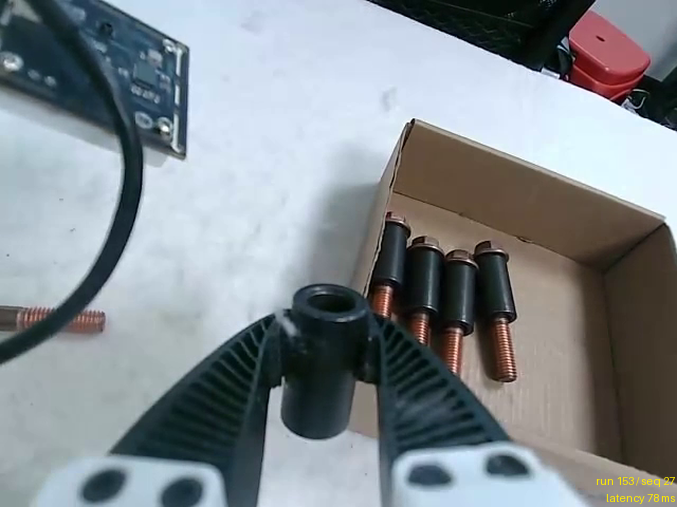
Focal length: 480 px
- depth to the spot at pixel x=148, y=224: 0.229 meters
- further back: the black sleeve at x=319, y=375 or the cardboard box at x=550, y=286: the cardboard box
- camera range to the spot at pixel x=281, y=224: 0.249 meters
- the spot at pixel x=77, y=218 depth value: 0.222 meters
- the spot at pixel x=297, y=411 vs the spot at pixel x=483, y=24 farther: the spot at pixel x=483, y=24
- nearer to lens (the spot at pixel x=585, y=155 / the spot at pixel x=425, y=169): the spot at pixel x=425, y=169
